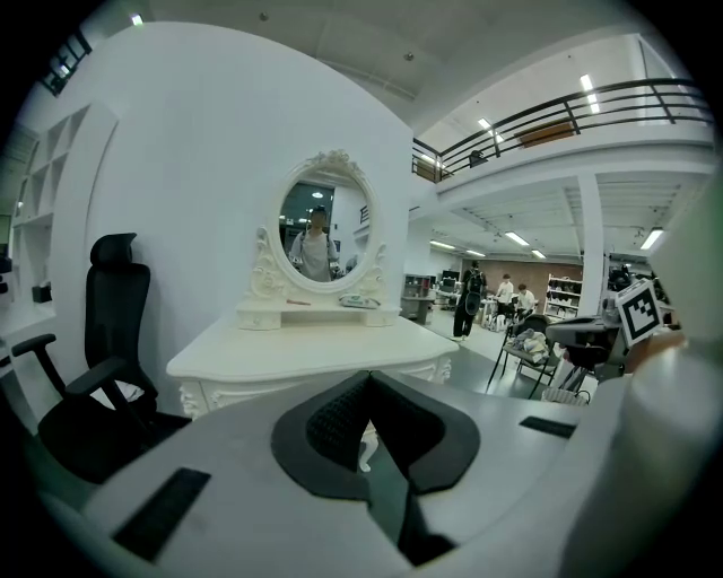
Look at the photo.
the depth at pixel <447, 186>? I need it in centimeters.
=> 256
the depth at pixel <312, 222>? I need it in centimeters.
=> 74
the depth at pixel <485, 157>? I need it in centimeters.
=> 222
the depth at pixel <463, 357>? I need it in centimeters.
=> 210
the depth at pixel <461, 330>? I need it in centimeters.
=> 297
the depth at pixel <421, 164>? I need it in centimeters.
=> 278
